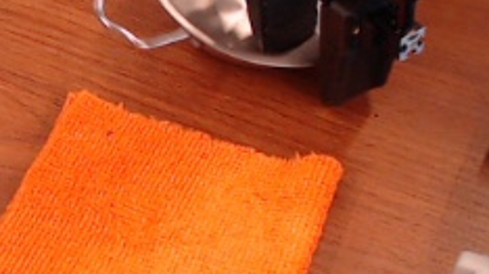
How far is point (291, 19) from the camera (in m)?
0.504
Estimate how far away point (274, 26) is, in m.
0.501
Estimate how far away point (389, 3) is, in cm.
43.9
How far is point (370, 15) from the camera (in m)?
0.438
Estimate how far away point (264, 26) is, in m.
0.498
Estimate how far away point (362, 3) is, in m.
0.437
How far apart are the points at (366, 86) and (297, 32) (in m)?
0.047
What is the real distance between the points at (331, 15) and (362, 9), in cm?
1.2
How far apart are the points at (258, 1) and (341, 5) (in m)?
0.056
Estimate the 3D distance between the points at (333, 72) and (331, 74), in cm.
0.2
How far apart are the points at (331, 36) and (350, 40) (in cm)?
1.0
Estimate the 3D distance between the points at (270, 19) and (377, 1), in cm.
6.8
